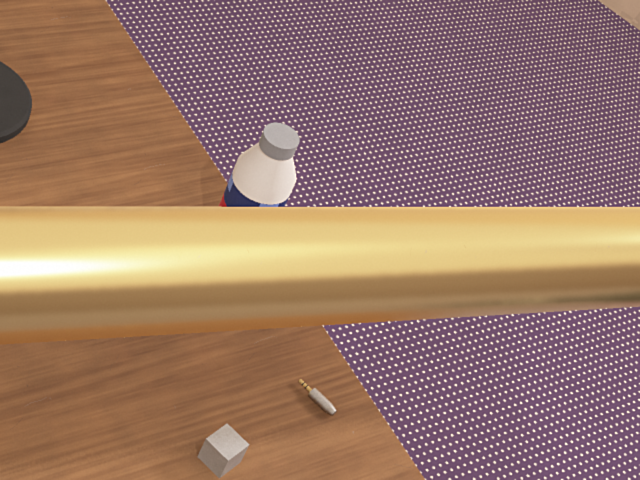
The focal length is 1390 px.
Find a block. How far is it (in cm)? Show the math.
Position in the image: (223, 450)
Endpoints: (207, 466), (238, 435)
Apparent size = sqrt((238 - 207)**2 + (466 - 435)**2) = 44 px
Physical size ~ 3.2 cm
Distance from the camera = focal length * physical size / apparent size = 1390 * 3.2 / 44 = 101.1 cm
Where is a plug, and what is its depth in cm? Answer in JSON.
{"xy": [319, 399], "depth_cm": 109.4}
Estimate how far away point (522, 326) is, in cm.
251.5
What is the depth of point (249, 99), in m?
2.696
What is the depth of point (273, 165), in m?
1.105
